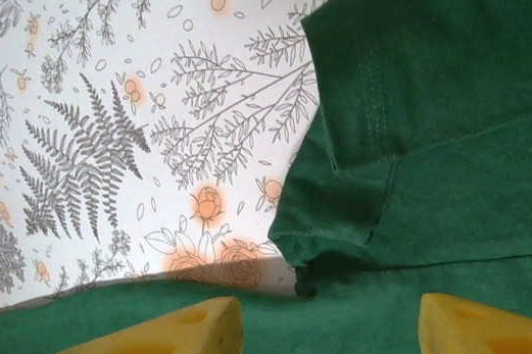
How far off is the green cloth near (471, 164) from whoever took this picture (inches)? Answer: about 6.3 inches
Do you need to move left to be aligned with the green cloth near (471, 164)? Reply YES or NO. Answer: NO
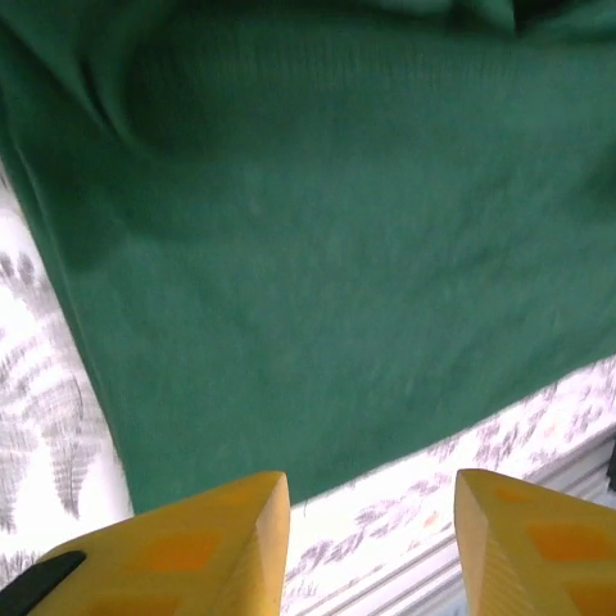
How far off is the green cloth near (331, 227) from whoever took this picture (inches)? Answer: about 6.2 inches
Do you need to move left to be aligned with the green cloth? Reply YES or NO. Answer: YES
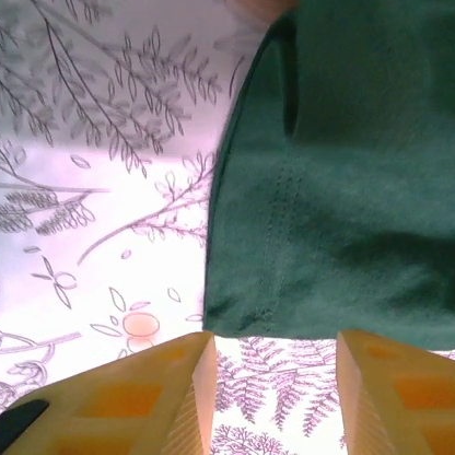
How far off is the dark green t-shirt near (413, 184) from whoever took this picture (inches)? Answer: about 5.3 inches
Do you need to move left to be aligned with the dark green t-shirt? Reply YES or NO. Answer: NO
